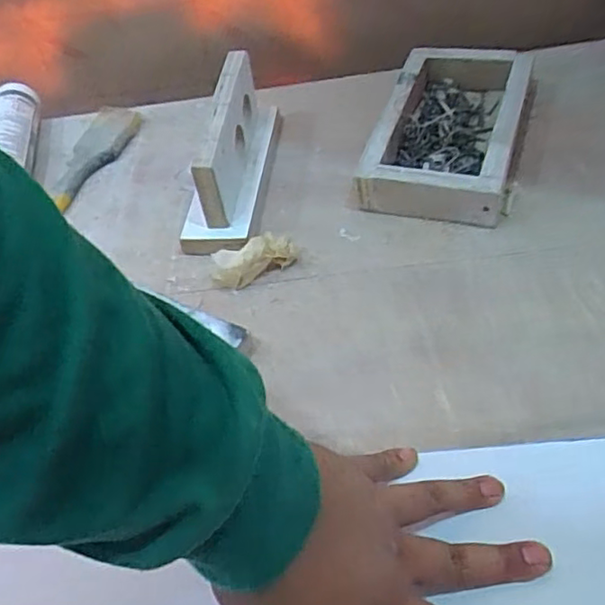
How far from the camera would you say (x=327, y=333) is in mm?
470

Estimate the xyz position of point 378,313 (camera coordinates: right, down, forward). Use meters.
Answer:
(0.057, 0.008, 0.478)

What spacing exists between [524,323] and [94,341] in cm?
33.6

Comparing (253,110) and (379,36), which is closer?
(253,110)

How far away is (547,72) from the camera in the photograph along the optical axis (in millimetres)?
656

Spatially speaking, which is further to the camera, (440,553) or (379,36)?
(379,36)

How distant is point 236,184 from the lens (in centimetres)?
54.2

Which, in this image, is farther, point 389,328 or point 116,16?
point 116,16

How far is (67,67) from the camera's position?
753 mm

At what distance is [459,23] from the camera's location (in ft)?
2.343

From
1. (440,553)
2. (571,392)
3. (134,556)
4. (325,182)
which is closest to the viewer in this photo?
(134,556)

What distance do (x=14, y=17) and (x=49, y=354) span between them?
673 millimetres

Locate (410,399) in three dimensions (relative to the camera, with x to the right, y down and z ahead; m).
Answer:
(0.072, 0.064, 0.424)

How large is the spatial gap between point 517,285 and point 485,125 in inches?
7.54

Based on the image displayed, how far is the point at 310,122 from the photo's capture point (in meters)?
0.636

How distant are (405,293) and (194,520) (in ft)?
0.992

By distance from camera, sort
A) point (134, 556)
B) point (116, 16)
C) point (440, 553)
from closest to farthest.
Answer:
point (134, 556), point (440, 553), point (116, 16)

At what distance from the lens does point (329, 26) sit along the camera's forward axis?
734 millimetres

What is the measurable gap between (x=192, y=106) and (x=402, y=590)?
21.60 inches

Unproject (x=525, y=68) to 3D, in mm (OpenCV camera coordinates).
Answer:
(215, -226, 615)

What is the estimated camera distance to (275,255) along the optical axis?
49.9cm

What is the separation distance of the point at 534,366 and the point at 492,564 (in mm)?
147

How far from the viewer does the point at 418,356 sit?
1.462ft
